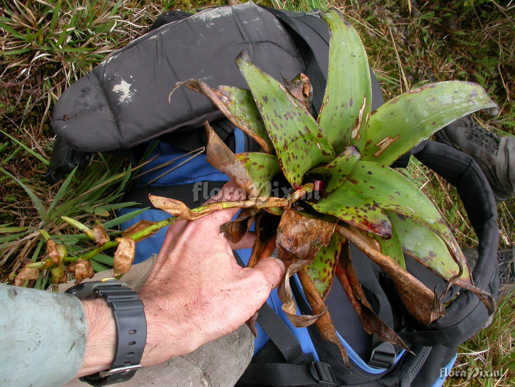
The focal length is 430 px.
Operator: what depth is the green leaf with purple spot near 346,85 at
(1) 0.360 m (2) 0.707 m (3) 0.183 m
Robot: 1
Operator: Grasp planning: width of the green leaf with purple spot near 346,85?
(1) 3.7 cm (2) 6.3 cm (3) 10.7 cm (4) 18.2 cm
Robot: 1
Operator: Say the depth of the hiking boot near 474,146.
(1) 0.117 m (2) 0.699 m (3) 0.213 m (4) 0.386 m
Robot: 2
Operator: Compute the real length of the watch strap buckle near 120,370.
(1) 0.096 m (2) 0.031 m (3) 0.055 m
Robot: 2
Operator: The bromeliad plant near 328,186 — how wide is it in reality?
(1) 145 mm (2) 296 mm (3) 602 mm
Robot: 2
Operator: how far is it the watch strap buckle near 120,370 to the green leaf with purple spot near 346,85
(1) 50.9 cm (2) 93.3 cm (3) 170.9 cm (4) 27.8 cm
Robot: 4
